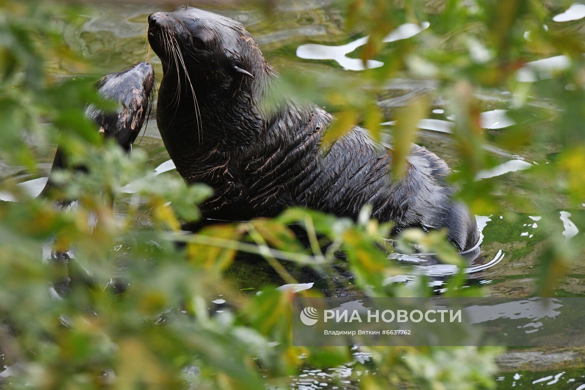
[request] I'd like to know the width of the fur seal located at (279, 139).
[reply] ~0.33 m
